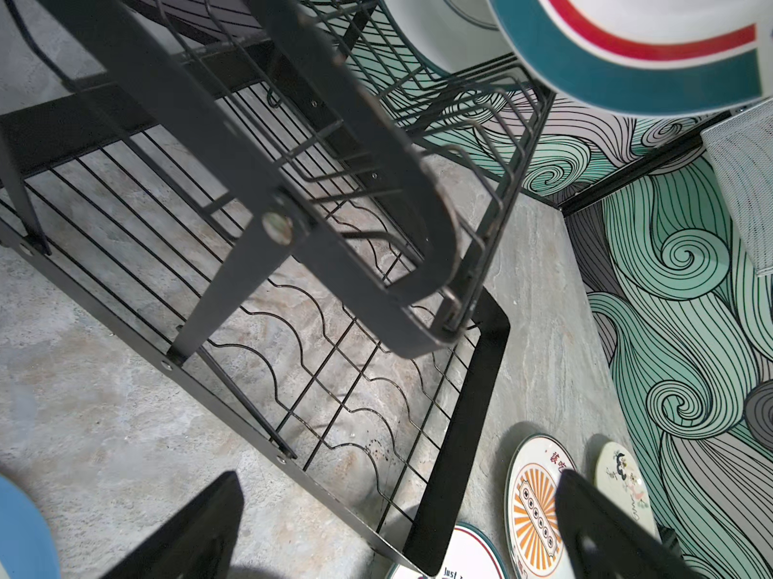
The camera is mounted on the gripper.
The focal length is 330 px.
Prompt: Compute the distance along the gripper's forward axis from the finger tips to the round white teal-rimmed ceramic plate at (x=471, y=559). Use inches.
Response: 5.0

Prompt: If we only count the gripper's forward direction, how far is the dish rack at (x=233, y=155) from the fingertips in inches?
Response: 0.6

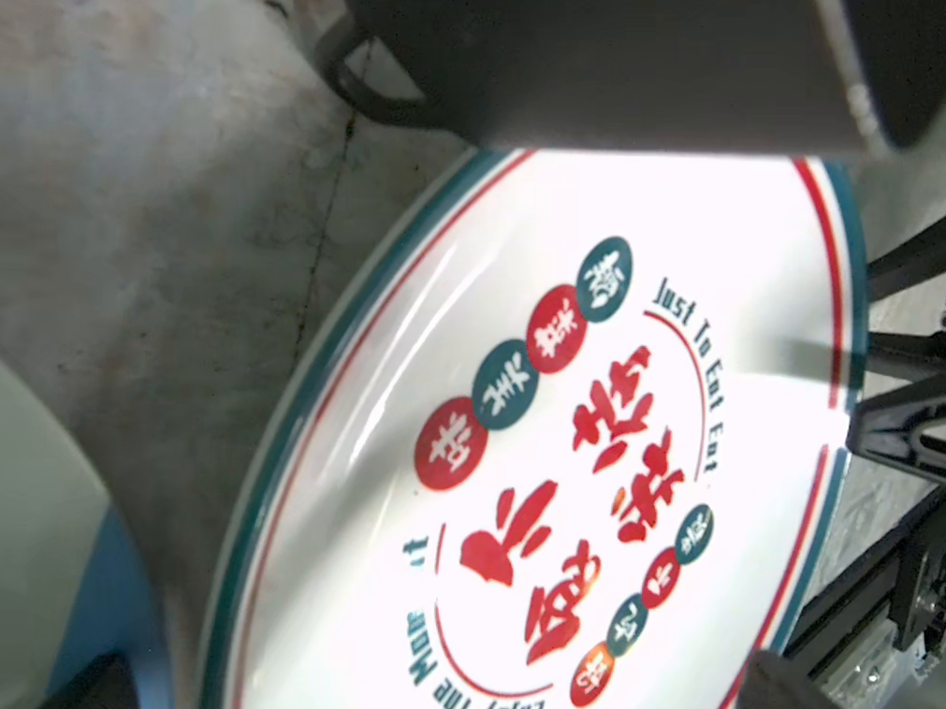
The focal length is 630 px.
Prompt: Compute the distance along the gripper's forward axis from the finger tips to the plate at (x=543, y=479). Use inches.
Response: 1.9

